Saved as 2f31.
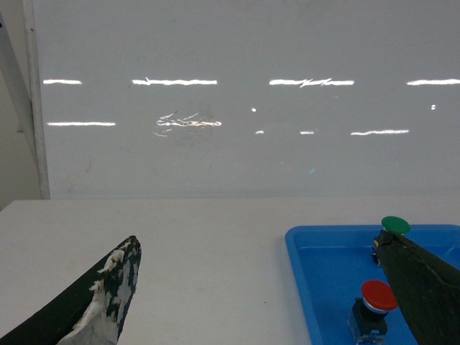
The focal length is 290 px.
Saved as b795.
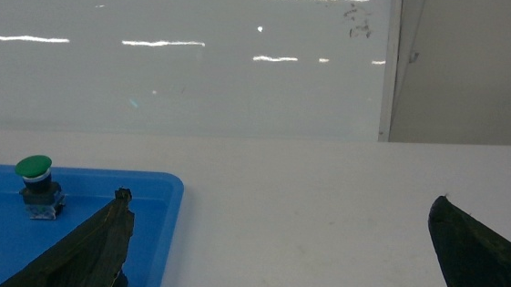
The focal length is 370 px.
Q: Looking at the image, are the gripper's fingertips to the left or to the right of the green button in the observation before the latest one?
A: left
